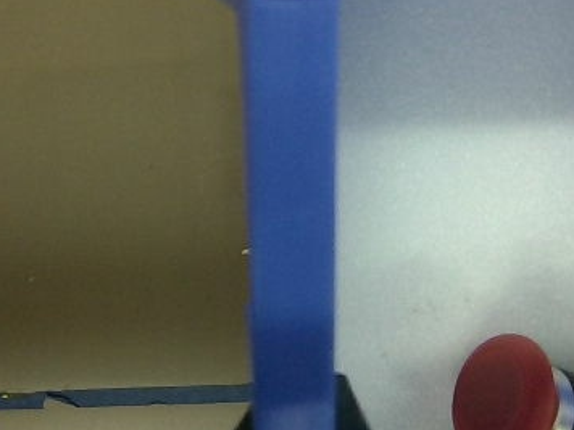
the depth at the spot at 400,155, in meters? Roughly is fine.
0.29
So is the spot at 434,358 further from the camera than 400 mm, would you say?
Nope.
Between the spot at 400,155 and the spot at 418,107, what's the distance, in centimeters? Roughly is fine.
2
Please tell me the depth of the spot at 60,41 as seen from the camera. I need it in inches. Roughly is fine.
12
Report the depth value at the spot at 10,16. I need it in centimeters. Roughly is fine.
31
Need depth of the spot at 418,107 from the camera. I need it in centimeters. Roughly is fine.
29
